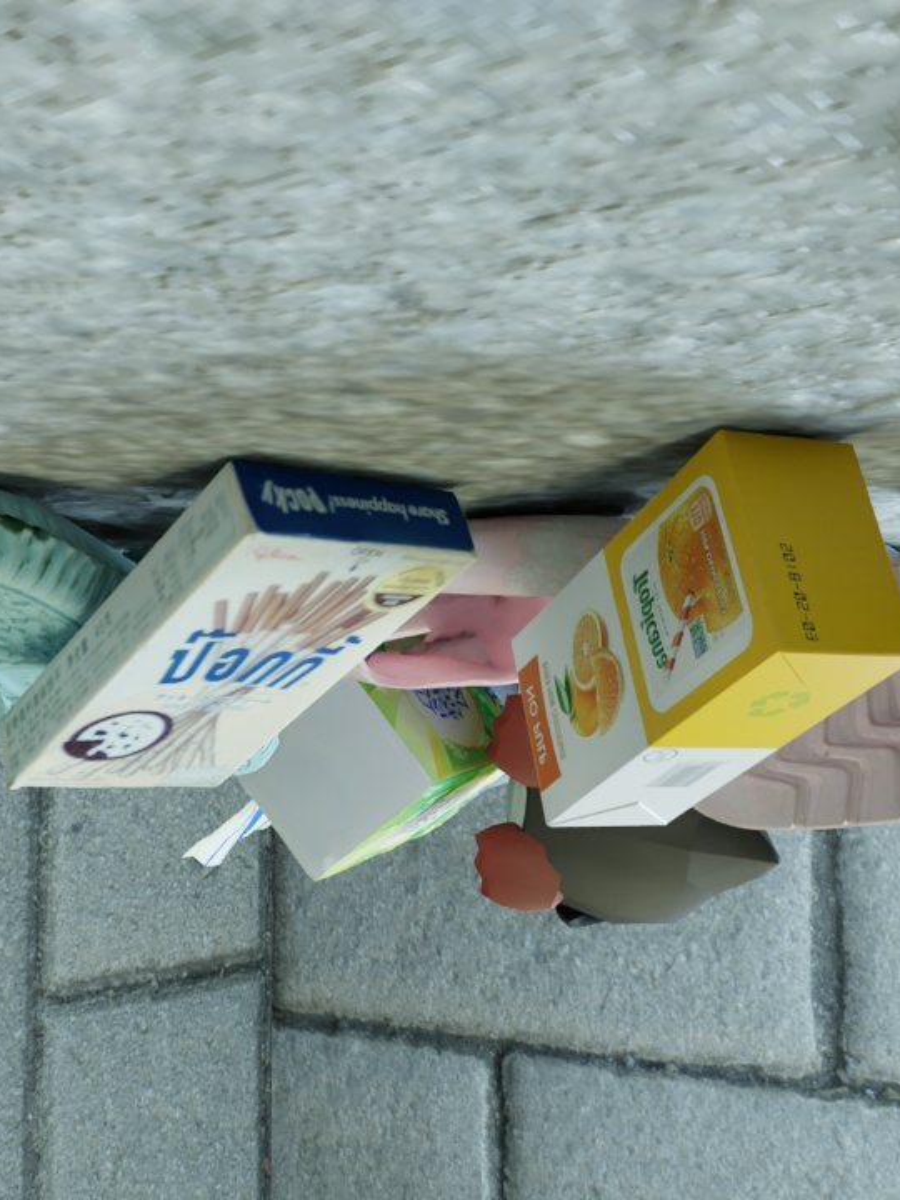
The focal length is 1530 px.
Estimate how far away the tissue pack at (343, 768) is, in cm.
78.5
